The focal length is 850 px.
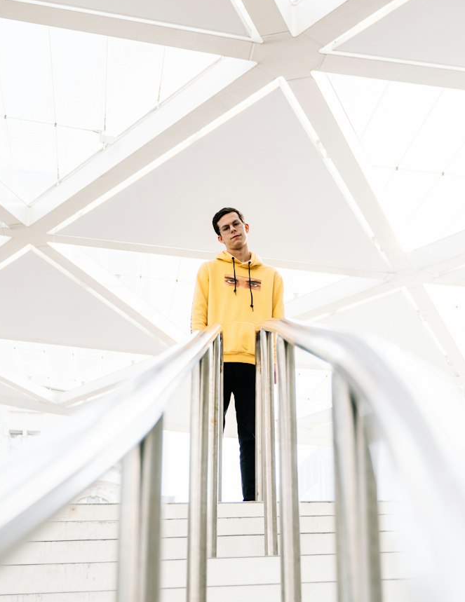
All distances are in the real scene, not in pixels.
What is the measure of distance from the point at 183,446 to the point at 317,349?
6.61ft

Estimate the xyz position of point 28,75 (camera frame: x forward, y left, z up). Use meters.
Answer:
(10.87, 2.61, 2.89)

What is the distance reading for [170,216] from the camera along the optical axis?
43.1ft

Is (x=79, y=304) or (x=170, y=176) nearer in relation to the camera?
(x=170, y=176)

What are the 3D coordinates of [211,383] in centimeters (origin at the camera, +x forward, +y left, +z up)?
(358, 9, -35)

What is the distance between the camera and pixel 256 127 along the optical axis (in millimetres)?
10816

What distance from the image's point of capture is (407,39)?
29.2 ft

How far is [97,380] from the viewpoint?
77.7 ft

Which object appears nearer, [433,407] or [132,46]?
[433,407]

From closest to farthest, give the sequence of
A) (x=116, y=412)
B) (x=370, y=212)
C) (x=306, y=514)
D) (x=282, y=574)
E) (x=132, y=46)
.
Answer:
(x=116, y=412), (x=282, y=574), (x=306, y=514), (x=132, y=46), (x=370, y=212)

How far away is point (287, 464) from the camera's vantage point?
2.64 metres

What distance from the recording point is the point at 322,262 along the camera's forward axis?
14677mm

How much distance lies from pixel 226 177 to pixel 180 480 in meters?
9.15

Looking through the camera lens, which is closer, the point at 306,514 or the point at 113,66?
the point at 306,514

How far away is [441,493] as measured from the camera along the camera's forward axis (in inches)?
23.3

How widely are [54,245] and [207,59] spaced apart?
557 centimetres

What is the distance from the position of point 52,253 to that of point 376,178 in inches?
237

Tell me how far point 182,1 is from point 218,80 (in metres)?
1.83

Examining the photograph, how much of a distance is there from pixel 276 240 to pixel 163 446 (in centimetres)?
1265

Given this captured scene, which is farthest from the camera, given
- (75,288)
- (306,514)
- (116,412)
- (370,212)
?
(75,288)

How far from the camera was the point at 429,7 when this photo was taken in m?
8.34

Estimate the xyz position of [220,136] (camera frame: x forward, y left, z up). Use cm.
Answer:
(1100, 15, 214)

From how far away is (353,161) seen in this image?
453 inches
